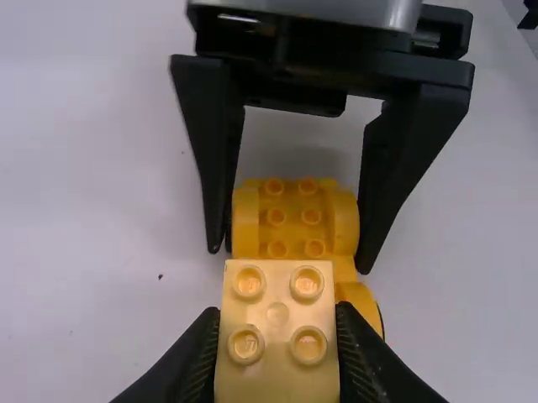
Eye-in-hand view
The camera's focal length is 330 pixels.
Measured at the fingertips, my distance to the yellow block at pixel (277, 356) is 1.3 cm.
